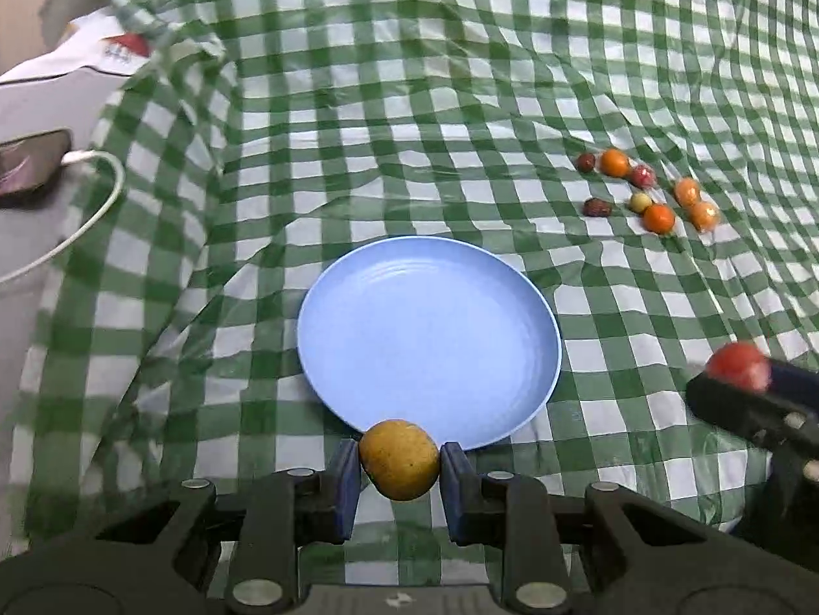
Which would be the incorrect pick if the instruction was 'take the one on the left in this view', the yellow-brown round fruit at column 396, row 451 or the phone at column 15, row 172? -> the yellow-brown round fruit
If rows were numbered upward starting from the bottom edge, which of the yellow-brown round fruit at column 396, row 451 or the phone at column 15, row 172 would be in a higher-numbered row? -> the phone
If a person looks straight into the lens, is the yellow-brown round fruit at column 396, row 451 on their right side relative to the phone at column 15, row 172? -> no
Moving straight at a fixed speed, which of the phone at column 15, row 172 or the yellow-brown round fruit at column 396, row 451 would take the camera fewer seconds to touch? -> the yellow-brown round fruit
